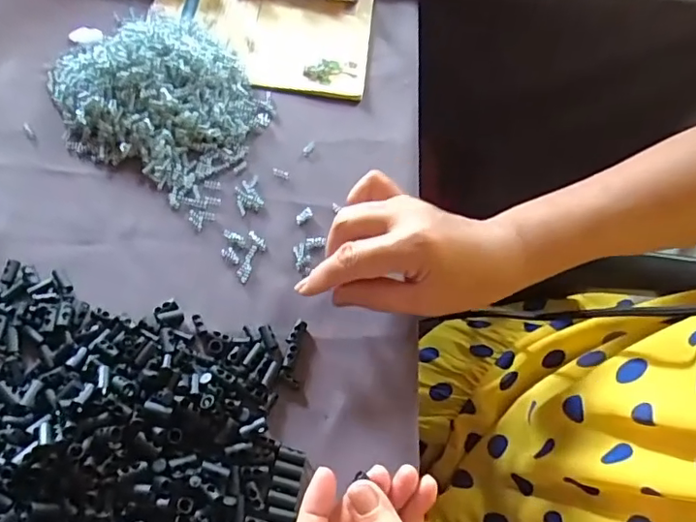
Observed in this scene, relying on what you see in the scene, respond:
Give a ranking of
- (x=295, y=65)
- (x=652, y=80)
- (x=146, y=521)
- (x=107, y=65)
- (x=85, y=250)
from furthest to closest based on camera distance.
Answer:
(x=652, y=80) > (x=295, y=65) > (x=107, y=65) > (x=85, y=250) > (x=146, y=521)

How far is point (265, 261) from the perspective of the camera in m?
0.413

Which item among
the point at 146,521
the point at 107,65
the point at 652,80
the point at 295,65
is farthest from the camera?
the point at 652,80

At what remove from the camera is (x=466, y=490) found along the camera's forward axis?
0.428 meters

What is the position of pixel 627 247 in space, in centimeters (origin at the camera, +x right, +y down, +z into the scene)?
(19.2, -0.8, 40.1)

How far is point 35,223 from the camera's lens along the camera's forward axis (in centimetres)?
40.7

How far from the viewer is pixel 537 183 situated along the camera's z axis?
870mm

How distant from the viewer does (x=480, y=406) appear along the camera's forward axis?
44.6 centimetres

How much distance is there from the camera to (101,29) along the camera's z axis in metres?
0.508

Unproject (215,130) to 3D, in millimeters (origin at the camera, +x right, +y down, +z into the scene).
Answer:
(-112, -108, 457)

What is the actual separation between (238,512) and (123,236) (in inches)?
8.76

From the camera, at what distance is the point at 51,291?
0.374 metres

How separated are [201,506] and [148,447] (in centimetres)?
4.8

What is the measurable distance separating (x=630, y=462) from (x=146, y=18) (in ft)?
1.672

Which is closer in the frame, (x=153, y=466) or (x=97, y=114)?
(x=153, y=466)

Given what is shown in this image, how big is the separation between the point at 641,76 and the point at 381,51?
33.4 cm

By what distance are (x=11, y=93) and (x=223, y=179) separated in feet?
0.693

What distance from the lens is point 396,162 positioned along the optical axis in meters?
0.472

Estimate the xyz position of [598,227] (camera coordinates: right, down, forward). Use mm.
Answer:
(166, -21, 387)

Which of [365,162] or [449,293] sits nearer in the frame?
[449,293]

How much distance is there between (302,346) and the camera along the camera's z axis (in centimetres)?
38.2

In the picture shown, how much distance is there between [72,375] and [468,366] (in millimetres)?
311

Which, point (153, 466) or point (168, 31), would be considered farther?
point (168, 31)
